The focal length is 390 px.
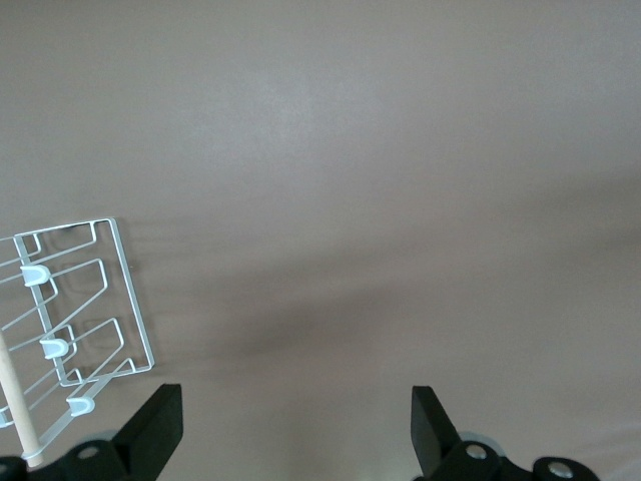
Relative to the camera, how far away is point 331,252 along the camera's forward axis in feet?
1.82

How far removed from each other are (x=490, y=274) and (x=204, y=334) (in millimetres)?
429

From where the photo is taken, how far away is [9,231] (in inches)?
20.56

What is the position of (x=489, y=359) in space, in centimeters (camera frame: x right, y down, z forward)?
(25.7, 17.7, 59.9)

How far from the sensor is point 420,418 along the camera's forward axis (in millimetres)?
137

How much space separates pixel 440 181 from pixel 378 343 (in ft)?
0.83

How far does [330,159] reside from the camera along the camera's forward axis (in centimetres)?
53.0

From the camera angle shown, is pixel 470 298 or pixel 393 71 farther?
pixel 470 298

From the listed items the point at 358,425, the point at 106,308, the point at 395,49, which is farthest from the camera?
the point at 358,425

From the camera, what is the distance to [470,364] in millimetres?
598

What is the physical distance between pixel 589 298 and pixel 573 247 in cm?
8.8

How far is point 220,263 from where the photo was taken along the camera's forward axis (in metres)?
0.55

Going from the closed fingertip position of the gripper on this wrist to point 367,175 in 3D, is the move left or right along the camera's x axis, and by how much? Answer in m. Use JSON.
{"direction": "right", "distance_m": 0.070}

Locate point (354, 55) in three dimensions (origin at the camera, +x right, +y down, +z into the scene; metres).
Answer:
(0.040, -0.248, 0.507)

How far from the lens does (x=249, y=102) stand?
0.51 m

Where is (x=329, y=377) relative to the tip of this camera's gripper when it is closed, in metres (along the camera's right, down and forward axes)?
(0.019, 0.138, 0.423)

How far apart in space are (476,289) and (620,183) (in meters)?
0.26

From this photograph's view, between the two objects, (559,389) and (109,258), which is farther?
(559,389)

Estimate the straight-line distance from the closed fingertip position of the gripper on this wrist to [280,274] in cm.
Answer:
39.4

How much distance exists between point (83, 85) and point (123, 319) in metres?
0.32

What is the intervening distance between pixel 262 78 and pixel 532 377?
601mm

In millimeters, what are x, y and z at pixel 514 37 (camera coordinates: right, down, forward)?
(256, -279, 517)

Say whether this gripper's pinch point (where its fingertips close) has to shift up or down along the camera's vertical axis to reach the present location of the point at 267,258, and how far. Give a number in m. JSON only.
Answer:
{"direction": "up", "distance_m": 0.044}

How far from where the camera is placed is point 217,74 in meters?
0.50

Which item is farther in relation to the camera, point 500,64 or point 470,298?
point 470,298

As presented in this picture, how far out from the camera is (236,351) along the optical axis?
572 mm

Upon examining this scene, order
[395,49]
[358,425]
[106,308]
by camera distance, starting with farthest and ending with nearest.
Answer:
[358,425] → [106,308] → [395,49]
